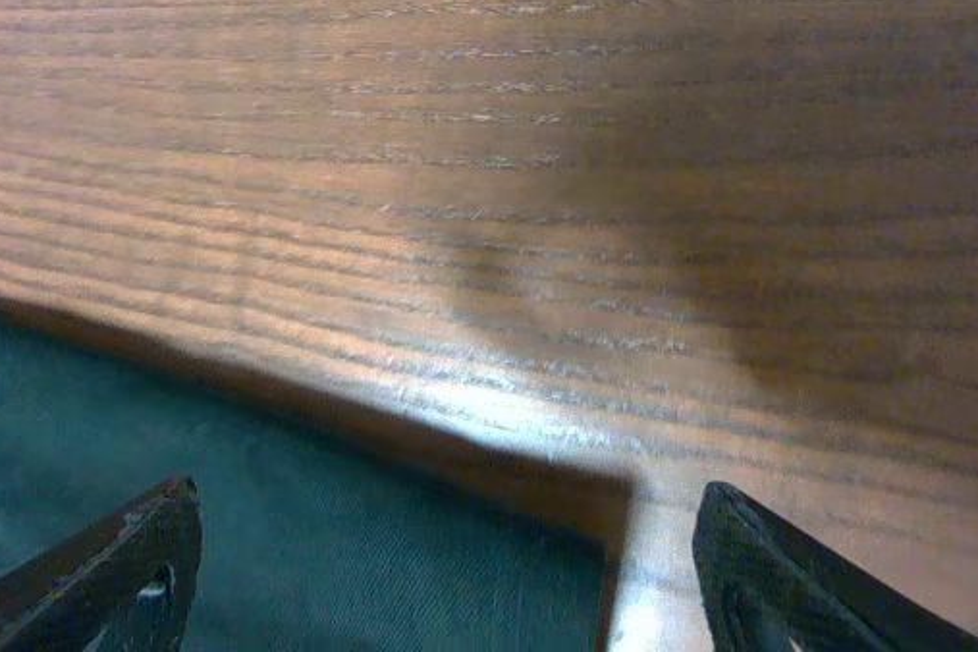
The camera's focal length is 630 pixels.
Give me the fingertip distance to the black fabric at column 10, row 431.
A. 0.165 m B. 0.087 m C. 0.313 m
A
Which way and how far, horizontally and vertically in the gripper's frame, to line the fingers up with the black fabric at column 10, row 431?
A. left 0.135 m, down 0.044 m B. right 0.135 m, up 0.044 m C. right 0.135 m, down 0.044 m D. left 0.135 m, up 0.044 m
A
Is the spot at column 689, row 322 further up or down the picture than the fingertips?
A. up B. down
A
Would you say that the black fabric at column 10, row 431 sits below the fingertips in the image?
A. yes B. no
B
